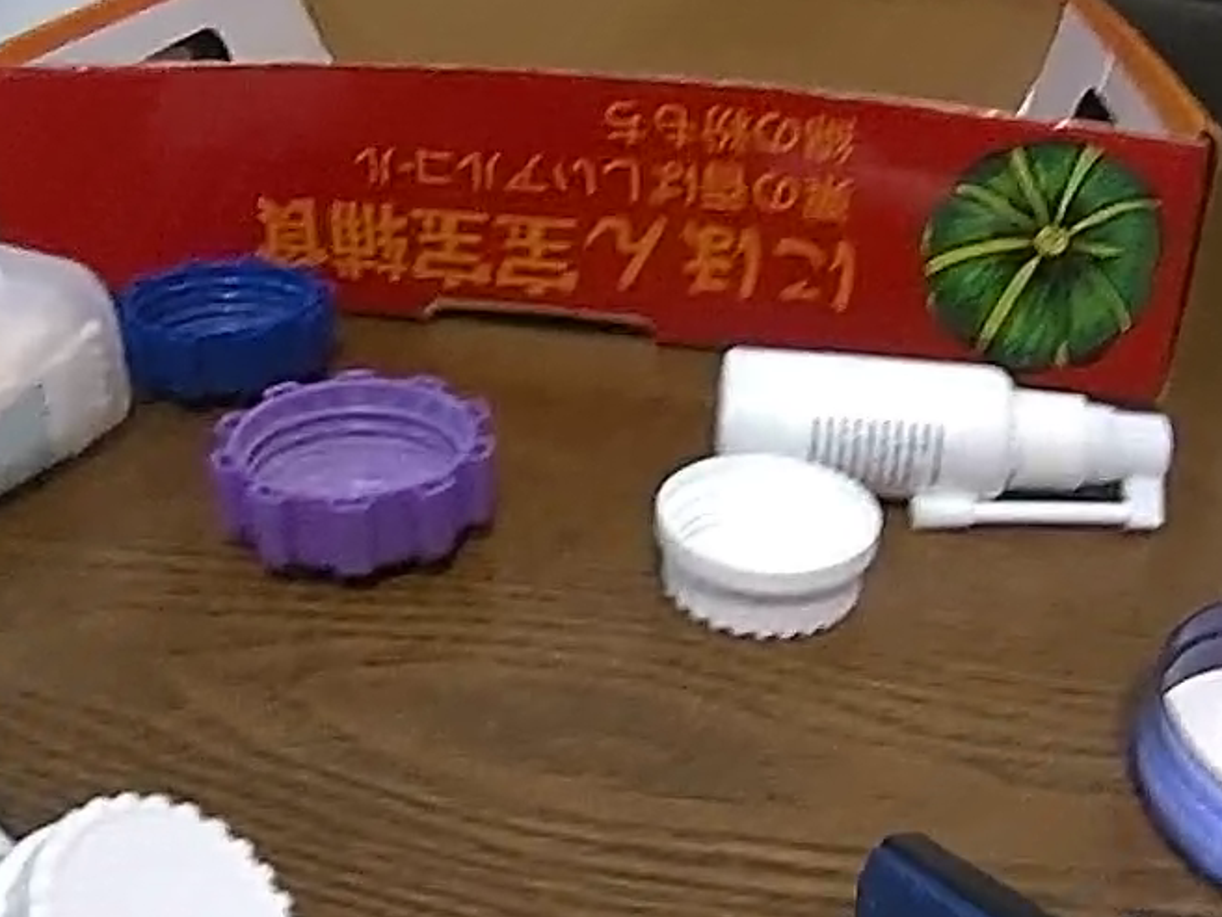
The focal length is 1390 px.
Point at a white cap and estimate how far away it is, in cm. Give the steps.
Location: (763, 538)
Edges: (659, 546), (878, 546)
Apparent size = 878 - 659 = 219 px
Actual size ~ 4.0 cm
Distance from the camera = focal length * actual size / apparent size = 1390 * 4.0 / 219 = 25.4 cm
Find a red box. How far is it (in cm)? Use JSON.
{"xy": [702, 151], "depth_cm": 31.6}
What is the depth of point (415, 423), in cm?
27.4
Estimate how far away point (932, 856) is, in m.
0.127
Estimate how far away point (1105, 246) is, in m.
0.296
